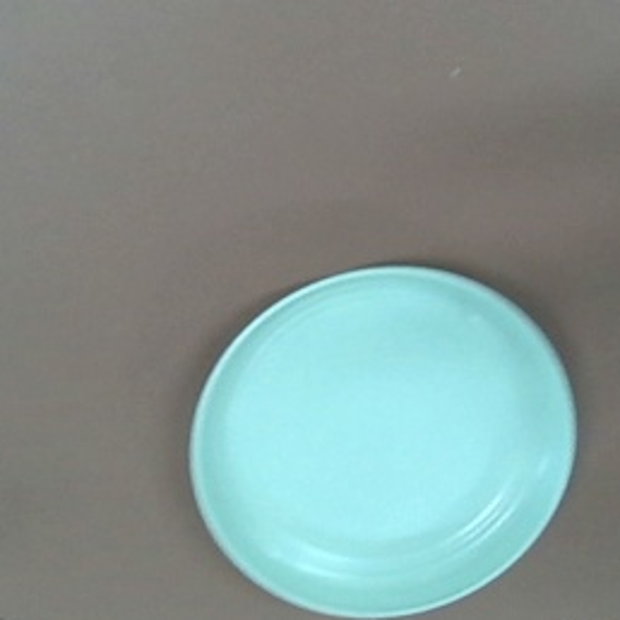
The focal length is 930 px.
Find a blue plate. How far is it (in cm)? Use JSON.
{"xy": [383, 445], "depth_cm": 50.1}
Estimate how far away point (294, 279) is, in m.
0.474
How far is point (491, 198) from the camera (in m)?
0.469
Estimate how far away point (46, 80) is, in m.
0.434
